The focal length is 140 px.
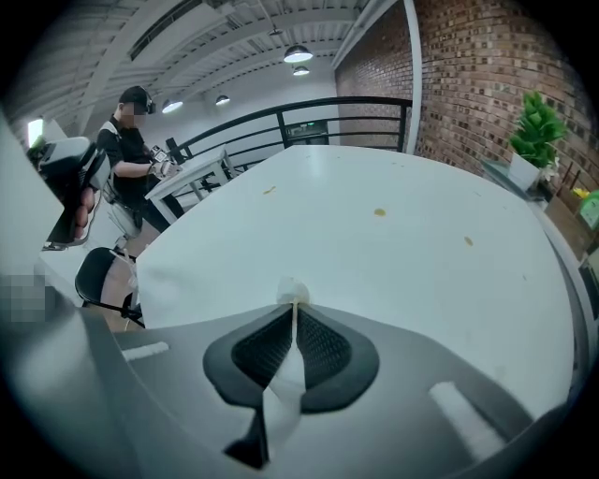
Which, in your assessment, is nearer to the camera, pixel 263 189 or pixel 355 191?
pixel 355 191

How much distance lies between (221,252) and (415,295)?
0.710 feet

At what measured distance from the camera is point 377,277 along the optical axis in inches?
4.46

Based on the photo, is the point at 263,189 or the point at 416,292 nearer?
the point at 416,292

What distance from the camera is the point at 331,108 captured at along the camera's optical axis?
13.708 ft

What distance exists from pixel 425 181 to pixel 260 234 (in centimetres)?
29.9

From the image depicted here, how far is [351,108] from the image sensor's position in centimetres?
291.3

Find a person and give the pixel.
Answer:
(126, 158)

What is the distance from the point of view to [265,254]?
0.512ft

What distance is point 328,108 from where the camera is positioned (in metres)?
4.198

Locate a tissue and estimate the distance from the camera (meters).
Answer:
[292,290], 0.114 meters

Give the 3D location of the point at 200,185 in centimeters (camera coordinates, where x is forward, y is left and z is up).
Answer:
(205.5, 166.2, 81.2)

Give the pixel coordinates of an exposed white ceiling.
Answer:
(186, 36)

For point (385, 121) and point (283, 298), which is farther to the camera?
point (385, 121)

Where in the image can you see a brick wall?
(486, 75)

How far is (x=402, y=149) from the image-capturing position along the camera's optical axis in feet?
4.352

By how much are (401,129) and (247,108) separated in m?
4.941

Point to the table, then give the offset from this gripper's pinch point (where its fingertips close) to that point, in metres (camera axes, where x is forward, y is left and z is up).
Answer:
[401,262], offset (0.010, -0.107, 0.025)

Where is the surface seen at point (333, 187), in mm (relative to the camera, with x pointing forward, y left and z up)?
(224, -59, 76)

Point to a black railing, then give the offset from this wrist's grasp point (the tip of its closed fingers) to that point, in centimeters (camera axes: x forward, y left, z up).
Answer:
(308, 105), offset (103.7, -11.2, 136.6)

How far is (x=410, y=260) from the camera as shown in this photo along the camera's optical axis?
0.379 feet

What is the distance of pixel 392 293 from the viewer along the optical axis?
0.331 ft

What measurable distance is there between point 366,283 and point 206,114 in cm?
622.9
